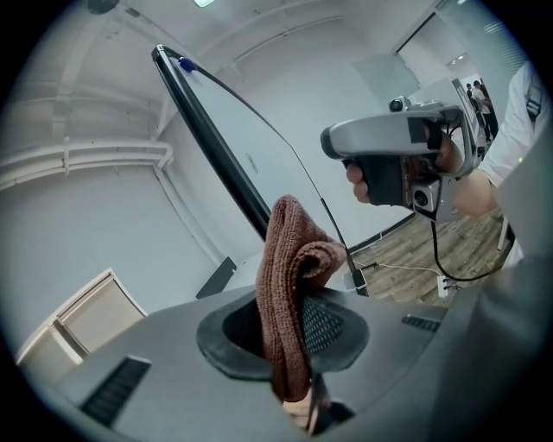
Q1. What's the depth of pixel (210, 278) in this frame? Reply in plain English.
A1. Depth: 1.44m.

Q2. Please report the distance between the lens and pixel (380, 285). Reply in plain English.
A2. 1.19m.

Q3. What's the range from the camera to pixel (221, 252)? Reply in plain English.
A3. That's 1.92m.

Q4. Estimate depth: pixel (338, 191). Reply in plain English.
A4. It's 1.59m away.

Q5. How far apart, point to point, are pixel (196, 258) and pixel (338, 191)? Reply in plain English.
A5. It's about 2.09m.

